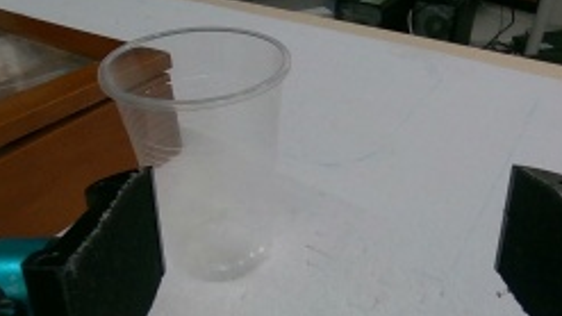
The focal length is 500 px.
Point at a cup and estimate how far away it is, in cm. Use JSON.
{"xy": [192, 80], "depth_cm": 21.8}
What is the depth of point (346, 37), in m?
0.45
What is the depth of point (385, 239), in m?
0.24
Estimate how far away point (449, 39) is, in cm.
166.7
